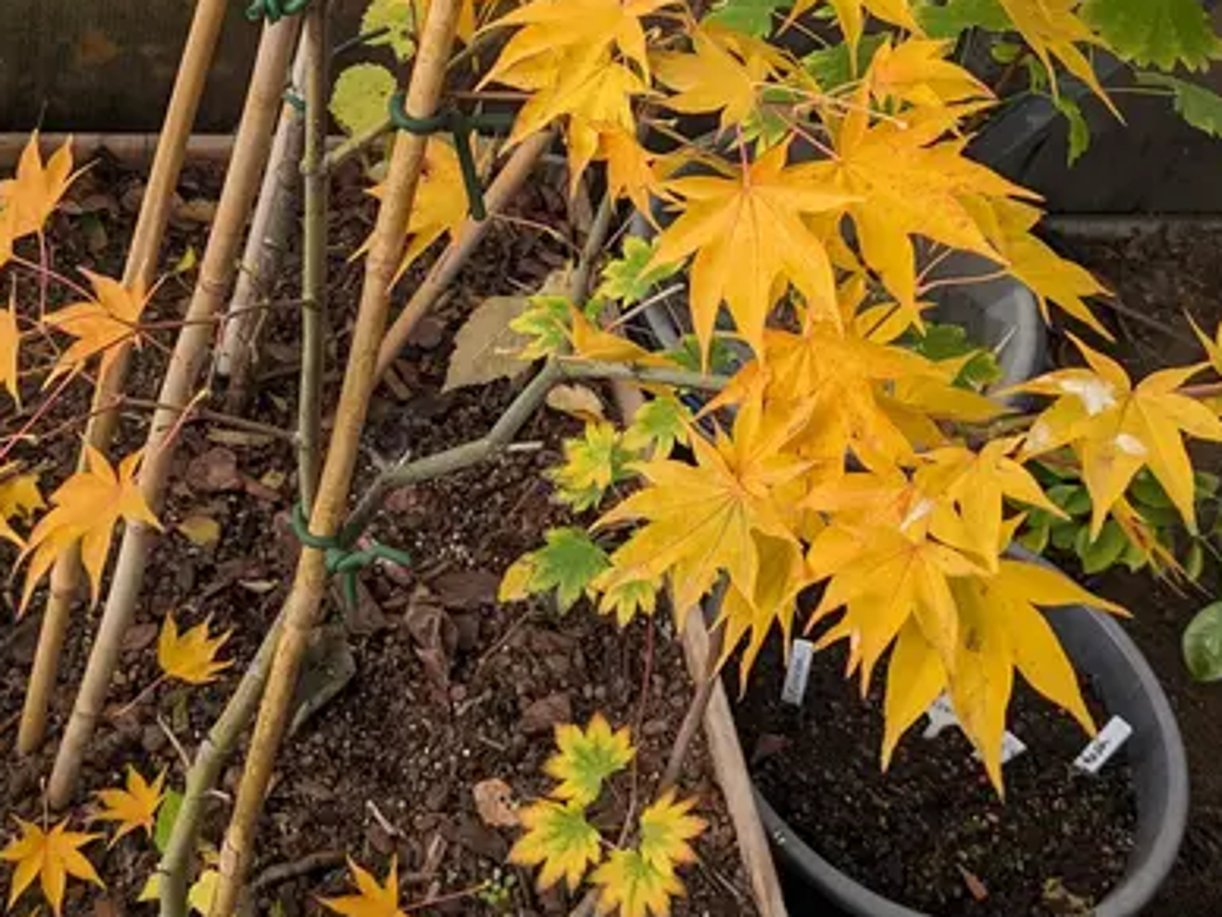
distance from camera to the bamboo cane at 395,209, in cm? Roughly is fine.
103
Determine the distance from the green plant tie at 458,137 to the bamboo cane at 395,209. Report lengths in cm. Roughly is fine.
6
How far does the green plant tie at 458,137 lie from the point of view of this shot, in cm? Roughly is fine.
107
